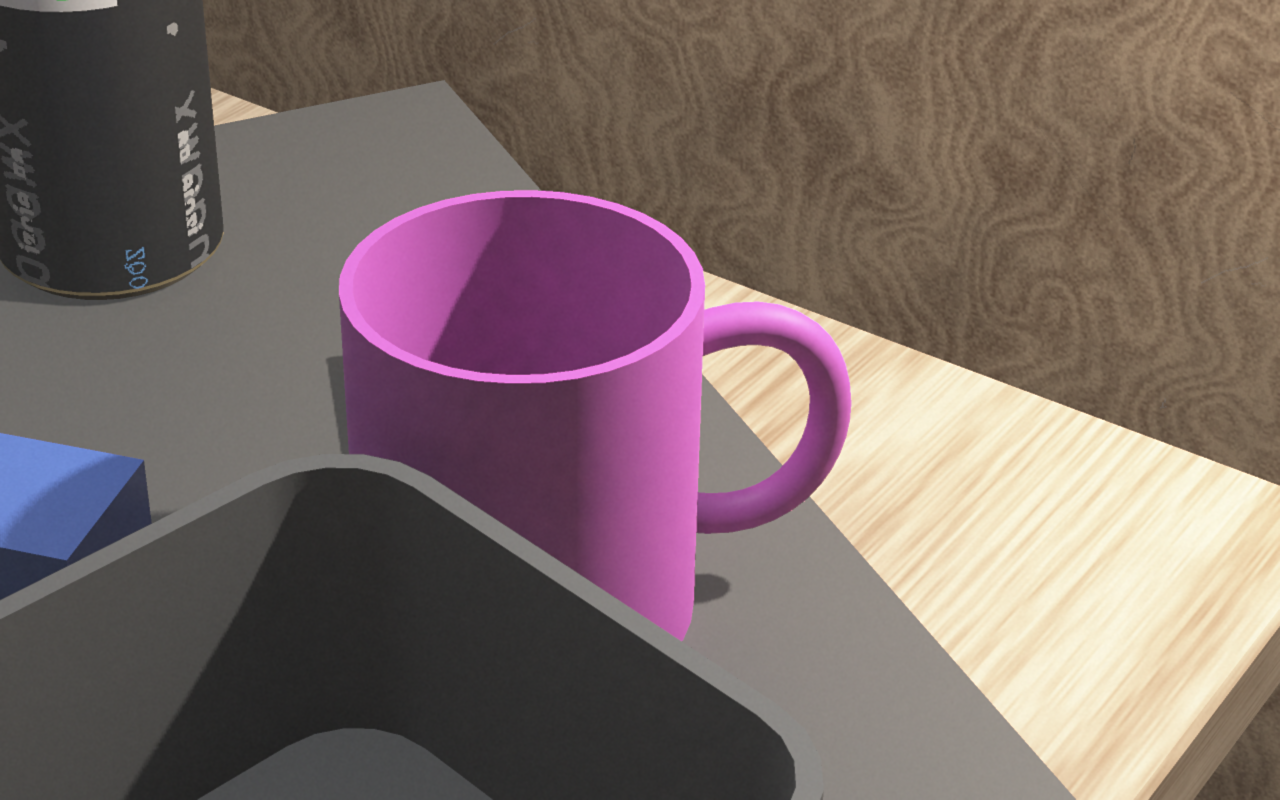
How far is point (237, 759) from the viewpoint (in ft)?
1.752

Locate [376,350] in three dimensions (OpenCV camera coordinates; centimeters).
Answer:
(-5.6, -1.1, 52.0)

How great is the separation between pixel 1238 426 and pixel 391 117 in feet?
1.172

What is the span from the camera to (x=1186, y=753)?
0.558m

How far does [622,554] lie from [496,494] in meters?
0.035

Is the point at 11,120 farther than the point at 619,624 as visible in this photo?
Yes

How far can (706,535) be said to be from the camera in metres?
0.615

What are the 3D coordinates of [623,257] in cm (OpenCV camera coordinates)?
(-0.4, -3.3, 57.4)

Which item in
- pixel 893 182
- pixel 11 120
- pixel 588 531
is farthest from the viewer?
pixel 893 182

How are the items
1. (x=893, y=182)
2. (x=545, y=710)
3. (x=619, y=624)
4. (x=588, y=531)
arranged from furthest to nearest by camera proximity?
(x=893, y=182) > (x=588, y=531) > (x=545, y=710) > (x=619, y=624)

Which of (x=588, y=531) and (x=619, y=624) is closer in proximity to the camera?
(x=619, y=624)

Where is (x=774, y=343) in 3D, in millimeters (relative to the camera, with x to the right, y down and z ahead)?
(31, -13, 556)

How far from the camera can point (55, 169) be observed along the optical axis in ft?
2.209

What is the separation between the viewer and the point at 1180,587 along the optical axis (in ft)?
1.974

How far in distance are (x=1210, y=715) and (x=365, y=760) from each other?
194 mm

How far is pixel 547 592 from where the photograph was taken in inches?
19.00

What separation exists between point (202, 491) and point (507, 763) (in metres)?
0.146

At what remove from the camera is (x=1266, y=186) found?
34.82 inches

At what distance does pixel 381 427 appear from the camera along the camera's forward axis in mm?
531

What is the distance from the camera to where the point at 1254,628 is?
23.19 inches

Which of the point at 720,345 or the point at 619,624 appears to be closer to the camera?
the point at 619,624

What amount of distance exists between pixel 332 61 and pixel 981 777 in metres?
0.680

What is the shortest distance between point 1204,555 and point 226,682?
248 millimetres
